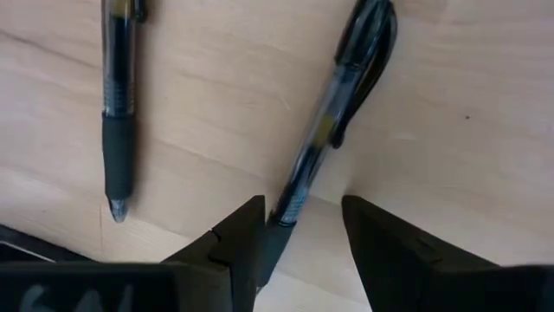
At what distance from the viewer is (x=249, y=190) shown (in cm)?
11.4

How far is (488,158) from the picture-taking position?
92mm

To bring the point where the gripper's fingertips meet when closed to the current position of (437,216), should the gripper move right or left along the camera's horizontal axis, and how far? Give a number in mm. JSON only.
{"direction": "right", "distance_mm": 48}

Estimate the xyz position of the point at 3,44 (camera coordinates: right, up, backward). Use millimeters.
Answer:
(-104, 43, -105)

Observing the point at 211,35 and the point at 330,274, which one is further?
the point at 330,274

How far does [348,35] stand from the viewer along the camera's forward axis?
0.082 metres

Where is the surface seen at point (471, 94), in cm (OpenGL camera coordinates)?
(5.9, 1.9, -8.5)

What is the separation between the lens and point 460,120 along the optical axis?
0.289ft

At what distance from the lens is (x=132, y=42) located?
0.315 ft

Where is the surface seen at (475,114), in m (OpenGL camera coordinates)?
(0.062, 0.013, -0.087)

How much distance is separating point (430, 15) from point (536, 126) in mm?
49

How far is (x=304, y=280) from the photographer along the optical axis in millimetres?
123

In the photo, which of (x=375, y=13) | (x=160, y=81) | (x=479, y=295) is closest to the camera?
(x=479, y=295)

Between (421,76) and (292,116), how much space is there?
43 mm

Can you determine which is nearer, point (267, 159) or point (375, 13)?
point (375, 13)

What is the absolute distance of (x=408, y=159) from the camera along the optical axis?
95 mm

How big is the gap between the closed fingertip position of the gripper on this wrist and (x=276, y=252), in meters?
0.023

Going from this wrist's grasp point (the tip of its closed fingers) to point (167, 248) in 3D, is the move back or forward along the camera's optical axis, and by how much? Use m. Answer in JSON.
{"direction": "forward", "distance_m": 0.023}

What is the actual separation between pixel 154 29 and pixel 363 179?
8.9cm

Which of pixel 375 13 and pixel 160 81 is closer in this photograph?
pixel 375 13

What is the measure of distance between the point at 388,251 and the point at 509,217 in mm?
60

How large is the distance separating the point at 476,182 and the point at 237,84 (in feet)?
0.293

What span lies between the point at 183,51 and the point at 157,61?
0.011m

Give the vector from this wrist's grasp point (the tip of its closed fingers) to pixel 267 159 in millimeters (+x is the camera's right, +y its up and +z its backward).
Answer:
(-14, 18, 1)

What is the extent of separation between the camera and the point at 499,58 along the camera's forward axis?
80 millimetres

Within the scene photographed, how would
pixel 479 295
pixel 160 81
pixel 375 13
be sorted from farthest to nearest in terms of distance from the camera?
pixel 160 81 > pixel 375 13 > pixel 479 295

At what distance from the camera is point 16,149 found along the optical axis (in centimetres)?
12.3
